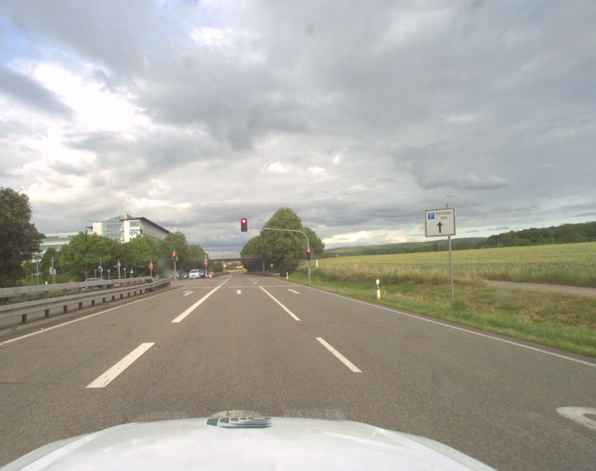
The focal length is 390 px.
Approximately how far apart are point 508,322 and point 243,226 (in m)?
30.1

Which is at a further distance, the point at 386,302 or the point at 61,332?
the point at 386,302

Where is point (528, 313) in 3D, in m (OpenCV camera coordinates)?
(7.19, 2.51, 13.80)

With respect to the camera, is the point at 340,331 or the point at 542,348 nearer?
the point at 542,348

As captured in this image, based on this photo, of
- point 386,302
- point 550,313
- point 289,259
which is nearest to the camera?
point 550,313

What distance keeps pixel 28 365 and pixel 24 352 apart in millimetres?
1444

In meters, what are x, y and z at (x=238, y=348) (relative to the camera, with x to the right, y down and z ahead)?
(-1.17, 2.12, 7.31)

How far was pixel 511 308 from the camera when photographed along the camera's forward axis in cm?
1477

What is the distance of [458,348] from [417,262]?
3558 cm

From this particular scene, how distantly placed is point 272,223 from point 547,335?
69.5 meters

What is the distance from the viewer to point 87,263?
70.1 m

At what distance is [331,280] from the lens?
42433mm

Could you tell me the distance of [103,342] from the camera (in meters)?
7.72

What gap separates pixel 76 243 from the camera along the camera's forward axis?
231ft

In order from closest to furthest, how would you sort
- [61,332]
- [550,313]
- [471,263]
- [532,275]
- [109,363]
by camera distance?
[109,363] < [61,332] < [550,313] < [532,275] < [471,263]

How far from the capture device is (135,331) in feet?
30.9

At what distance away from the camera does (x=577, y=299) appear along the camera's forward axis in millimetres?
13544

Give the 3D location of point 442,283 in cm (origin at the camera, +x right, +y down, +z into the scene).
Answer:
(723, 251, 2173)

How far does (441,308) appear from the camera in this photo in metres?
15.5

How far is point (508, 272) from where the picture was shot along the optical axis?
926 inches

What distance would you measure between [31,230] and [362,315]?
28731 millimetres

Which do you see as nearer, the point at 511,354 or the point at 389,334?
the point at 511,354

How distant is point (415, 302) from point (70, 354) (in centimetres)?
1437
